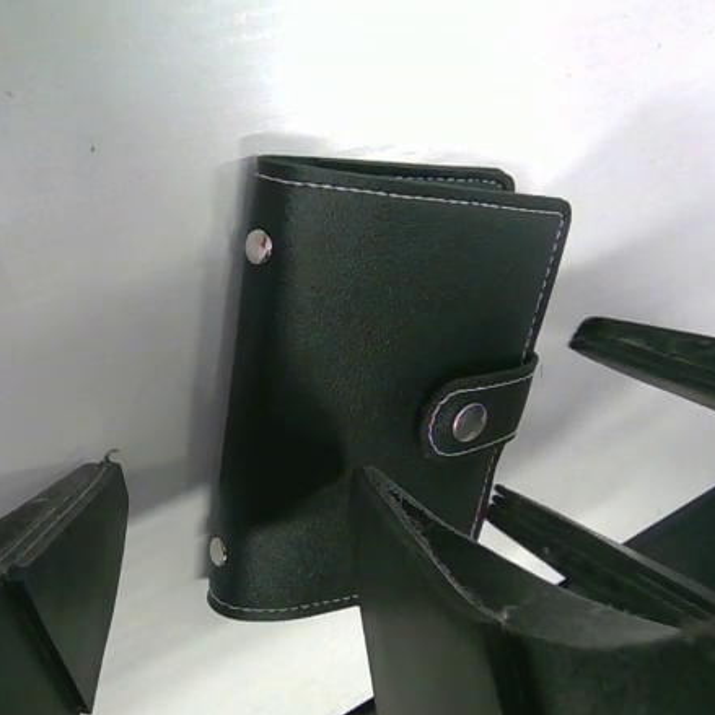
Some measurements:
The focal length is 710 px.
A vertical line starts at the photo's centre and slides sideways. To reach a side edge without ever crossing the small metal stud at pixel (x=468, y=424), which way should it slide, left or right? left
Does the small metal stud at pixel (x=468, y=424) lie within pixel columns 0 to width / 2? no
